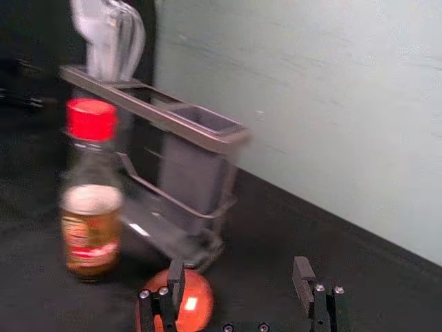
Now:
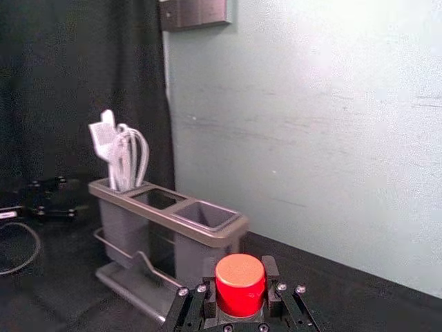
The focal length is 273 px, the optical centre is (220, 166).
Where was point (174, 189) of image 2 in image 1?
hidden
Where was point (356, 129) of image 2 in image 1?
[353, 80]
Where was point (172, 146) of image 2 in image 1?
[153, 65]
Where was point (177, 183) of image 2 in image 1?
hidden
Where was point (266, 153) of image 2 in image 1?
[255, 91]
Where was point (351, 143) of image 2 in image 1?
[344, 94]
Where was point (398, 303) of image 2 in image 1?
[363, 244]
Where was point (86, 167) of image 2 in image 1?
[51, 69]
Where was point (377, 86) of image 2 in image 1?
[388, 36]
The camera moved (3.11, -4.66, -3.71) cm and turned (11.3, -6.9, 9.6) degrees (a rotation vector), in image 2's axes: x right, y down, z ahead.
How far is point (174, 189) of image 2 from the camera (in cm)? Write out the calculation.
Match in image 1: hidden, so can't triangulate
Depth ≈ 113.0 cm
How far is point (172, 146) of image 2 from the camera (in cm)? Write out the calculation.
Match in image 1: (153, 65)
Lens distortion: small
With the camera's turn undone = (153, 65) rotated by (-11.3, 6.9, -9.6) degrees = (179, 133)
Shift in y = 133 - 146 = -13 px
Pixels from centre = 133 - 166 = -33 px
Depth = (focal length × move down - pixels from centre × move ahead) / shift = (273 × (-4.66) - (-33) × (-3.71)) / (-13) = (-1272.18 - 122.43) / (-13) = -1394.61 / (-13) = 107.3 cm
